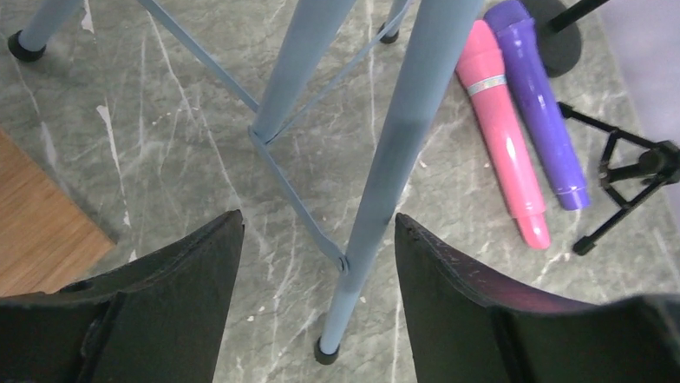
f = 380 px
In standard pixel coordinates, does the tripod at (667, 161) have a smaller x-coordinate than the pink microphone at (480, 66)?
No
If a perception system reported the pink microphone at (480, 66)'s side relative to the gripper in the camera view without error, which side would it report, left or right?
Right
